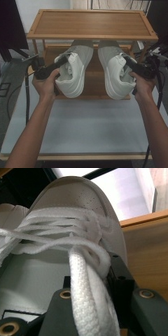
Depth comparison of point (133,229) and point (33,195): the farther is point (33,195).
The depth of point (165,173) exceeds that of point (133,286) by 2.735 m.
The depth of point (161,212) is 0.297 m.
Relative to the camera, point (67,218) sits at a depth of 0.147 m.
